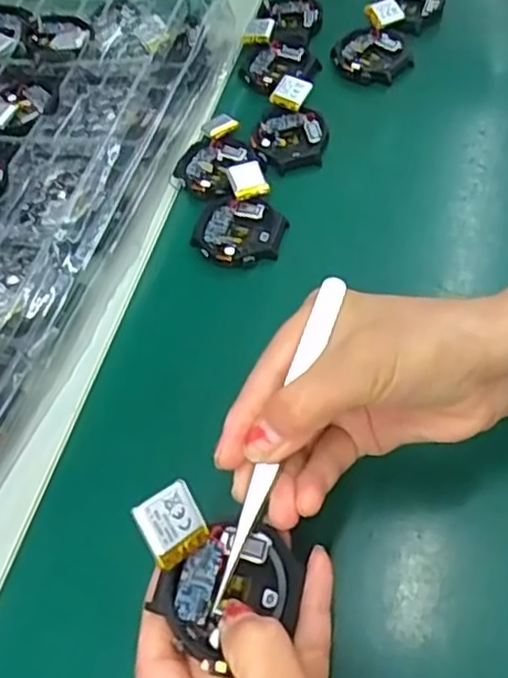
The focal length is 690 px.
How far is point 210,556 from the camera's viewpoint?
25.4cm

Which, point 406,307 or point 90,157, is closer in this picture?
point 406,307

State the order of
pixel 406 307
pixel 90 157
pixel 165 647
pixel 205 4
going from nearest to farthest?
1. pixel 165 647
2. pixel 406 307
3. pixel 90 157
4. pixel 205 4

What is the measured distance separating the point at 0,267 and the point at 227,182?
0.461 ft

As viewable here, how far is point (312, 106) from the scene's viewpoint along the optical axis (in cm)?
44.0

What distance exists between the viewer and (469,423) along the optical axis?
0.272m

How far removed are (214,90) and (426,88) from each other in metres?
0.149

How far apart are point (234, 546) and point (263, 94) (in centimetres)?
32.3

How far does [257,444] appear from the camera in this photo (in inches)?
9.96

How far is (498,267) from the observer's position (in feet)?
1.240

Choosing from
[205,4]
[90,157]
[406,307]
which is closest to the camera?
[406,307]

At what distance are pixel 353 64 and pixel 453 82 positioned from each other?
0.228 ft

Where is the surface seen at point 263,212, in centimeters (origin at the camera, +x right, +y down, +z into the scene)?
(0.6, -7.7, 41.3)

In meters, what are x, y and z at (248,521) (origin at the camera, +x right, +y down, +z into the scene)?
(-0.002, 0.067, 0.261)

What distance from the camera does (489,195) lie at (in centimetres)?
40.0

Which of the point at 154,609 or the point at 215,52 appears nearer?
the point at 154,609

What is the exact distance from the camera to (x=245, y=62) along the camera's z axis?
477 mm

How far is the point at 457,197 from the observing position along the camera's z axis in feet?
1.320

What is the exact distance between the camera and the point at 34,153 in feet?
1.409

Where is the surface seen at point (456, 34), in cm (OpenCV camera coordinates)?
(14.6, -21.9, 47.7)

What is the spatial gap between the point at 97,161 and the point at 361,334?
0.231 meters

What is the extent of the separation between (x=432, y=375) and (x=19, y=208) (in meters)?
0.269

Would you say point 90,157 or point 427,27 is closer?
point 90,157
